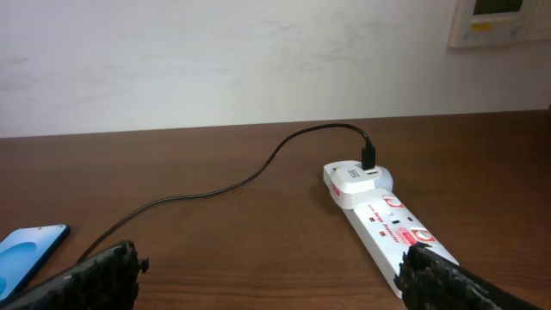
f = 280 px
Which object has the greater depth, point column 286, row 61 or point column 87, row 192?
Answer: Point column 286, row 61
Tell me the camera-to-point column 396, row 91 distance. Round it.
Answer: 23 inches
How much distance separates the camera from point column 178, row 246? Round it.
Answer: 13 inches
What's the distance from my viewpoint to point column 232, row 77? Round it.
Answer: 23 inches
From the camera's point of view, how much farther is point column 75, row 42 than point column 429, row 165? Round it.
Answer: 4 inches
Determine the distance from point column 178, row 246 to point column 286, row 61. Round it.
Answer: 16 inches
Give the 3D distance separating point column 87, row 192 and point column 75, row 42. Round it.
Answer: 13 inches
